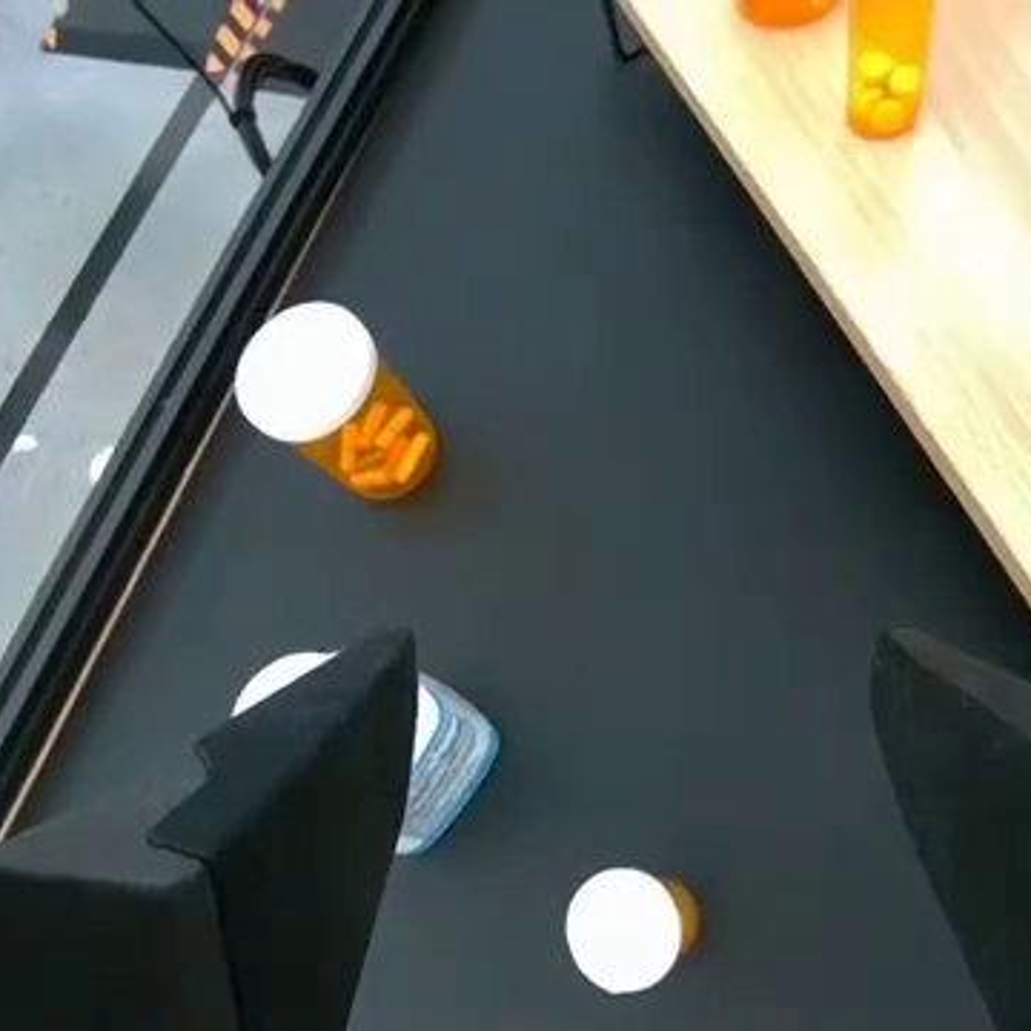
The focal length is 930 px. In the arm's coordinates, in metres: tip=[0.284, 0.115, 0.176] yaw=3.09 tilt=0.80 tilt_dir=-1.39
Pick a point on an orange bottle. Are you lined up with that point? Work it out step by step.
Orange bottle: pixel (342, 408)
Going straight down, the gripper lands at: (733, 840)
Gap right in the picture ~ -0.103 m
Gap up in the picture ~ 0.119 m
Picture right, in the arm's axes = (cos(yaw), sin(yaw)) = (cos(3.09), sin(3.09)) = (-0.999, 0.052)
Picture up, in the arm's axes = (-sin(yaw), cos(yaw)) = (-0.052, -0.999)
Move = gap right * picture right + gap up * picture up = -0.103 * (-0.999, 0.052) + 0.119 * (-0.052, -0.999) = (0.097, -0.124) m
Goal = tip + move = (0.284, 0.115) + (0.097, -0.124) = (0.381, -0.009) m
Length of the move = sqrt(0.097**2 + (-0.124)**2) = 0.157 m
Lined up (within 0.02 m)? 0.157 >= 0.02, so no
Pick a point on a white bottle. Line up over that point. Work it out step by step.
White bottle: pixel (451, 763)
Going straight down, the gripper lands at: (733, 840)
Gap right in the picture ~ -0.076 m
Gap up in the picture ~ 0.019 m
Picture right, in the arm's axes = (cos(yaw), sin(yaw)) = (cos(3.09), sin(3.09)) = (-0.999, 0.052)
Picture up, in the arm's axes = (-sin(yaw), cos(yaw)) = (-0.052, -0.999)
Move = gap right * picture right + gap up * picture up = -0.076 * (-0.999, 0.052) + 0.019 * (-0.052, -0.999) = (0.075, -0.023) m
Goal = tip + move = (0.284, 0.115) + (0.075, -0.023) = (0.359, 0.092) m
Length of the move = sqrt(0.075**2 + (-0.023)**2) = 0.078 m
Lined up before moving (within 0.02 m)? 0.078 >= 0.02, so no
